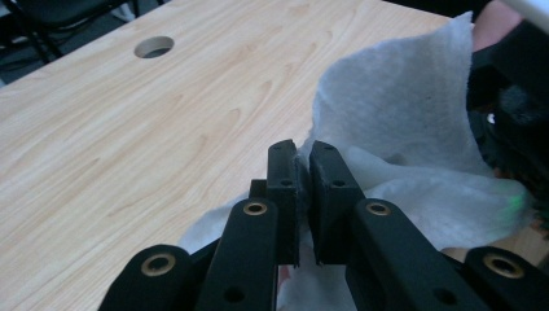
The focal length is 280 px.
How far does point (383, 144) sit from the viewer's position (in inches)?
5.15

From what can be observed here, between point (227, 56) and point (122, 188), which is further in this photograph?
point (227, 56)

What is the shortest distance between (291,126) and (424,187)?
0.474ft

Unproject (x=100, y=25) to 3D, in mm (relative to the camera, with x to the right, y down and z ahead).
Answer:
(-959, -721, 1541)

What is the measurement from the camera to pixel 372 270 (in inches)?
2.53

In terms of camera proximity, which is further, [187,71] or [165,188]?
[187,71]

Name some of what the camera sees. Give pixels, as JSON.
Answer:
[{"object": "white wipe", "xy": [394, 109]}]

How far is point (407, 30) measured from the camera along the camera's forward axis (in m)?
0.33

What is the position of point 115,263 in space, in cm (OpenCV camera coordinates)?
(-10.5, 7.3, 18.6)

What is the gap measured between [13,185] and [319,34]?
0.34 metres

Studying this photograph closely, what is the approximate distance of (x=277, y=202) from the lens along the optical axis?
8.0 centimetres

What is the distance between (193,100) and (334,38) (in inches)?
7.12

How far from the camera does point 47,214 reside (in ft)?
0.70

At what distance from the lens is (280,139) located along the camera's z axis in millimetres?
241

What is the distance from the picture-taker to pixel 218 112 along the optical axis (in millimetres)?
268

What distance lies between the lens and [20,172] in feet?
0.79

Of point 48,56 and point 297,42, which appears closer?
point 297,42

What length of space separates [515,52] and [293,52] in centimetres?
27.7
